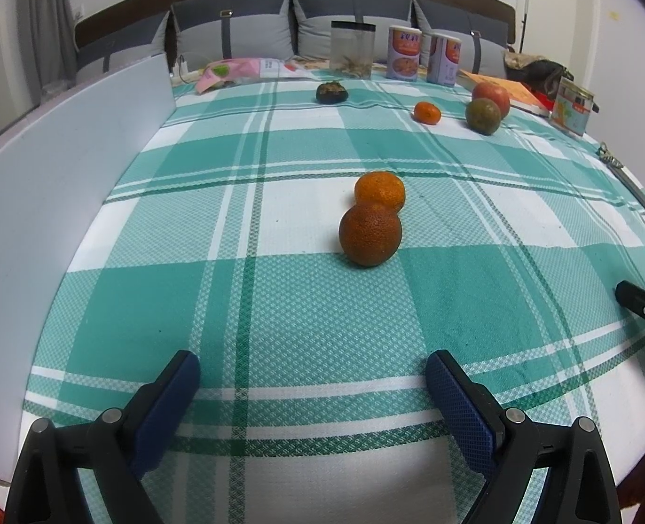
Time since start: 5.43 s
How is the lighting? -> Bright and even
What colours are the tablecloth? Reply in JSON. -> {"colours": ["green", "white"]}
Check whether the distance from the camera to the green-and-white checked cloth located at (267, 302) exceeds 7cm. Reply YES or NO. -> YES
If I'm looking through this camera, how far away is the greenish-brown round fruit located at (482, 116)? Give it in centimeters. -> ~28.4cm
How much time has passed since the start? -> 5.43 s have passed since the start.
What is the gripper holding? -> Nothing
